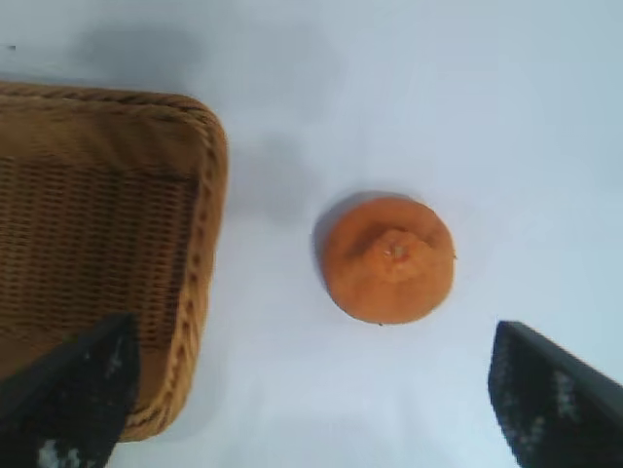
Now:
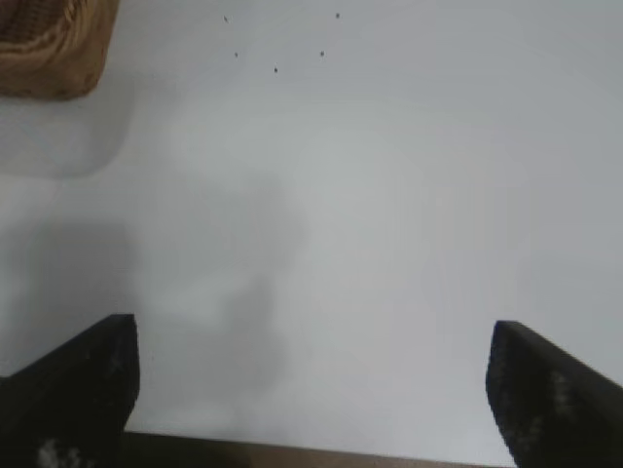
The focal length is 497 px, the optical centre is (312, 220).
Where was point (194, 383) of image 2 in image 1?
out of view
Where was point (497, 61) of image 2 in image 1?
out of view
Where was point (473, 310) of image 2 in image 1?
out of view
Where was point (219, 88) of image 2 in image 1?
[321, 358]
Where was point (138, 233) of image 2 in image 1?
out of view
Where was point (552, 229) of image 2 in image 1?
out of view
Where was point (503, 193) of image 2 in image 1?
out of view
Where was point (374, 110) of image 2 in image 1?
hidden
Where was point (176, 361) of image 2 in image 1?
out of view
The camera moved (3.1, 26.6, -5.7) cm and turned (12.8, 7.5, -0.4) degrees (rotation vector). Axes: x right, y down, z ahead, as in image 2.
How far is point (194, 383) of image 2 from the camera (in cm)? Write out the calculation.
Same point in image 1: out of view, so can't triangulate
Depth ~ 31.2 cm
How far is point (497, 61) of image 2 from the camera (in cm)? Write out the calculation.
Same point in image 1: out of view, so can't triangulate
Depth ~ 38.1 cm
